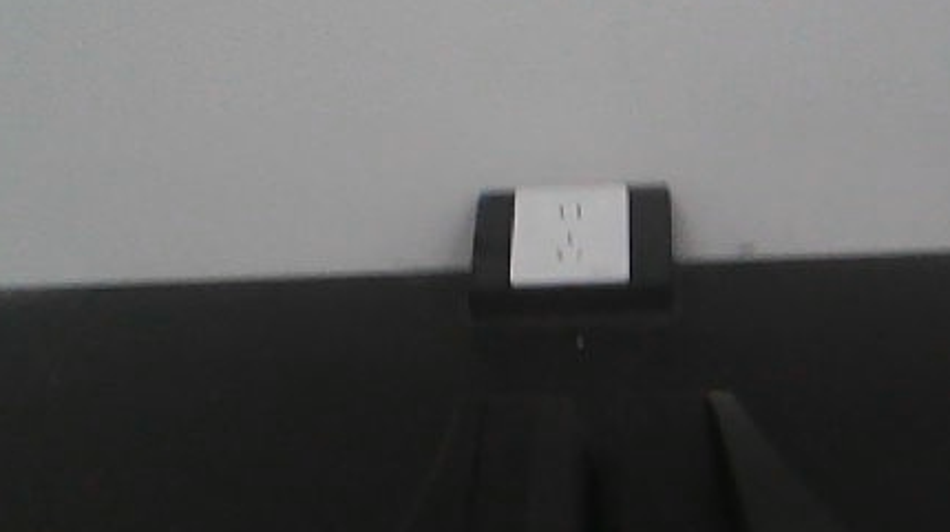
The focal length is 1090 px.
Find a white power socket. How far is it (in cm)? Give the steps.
Pixel: (573, 230)
Edges: (513, 235), (628, 235)
Apparent size = 628 − 513 = 115 px
Actual size ≈ 8.4 cm
Distance = focal length × actual size / apparent size = 1090 × 8.4 / 115 = 79.6 cm
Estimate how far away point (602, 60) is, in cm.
79.4
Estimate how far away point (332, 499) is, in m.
0.600
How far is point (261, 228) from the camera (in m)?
0.858
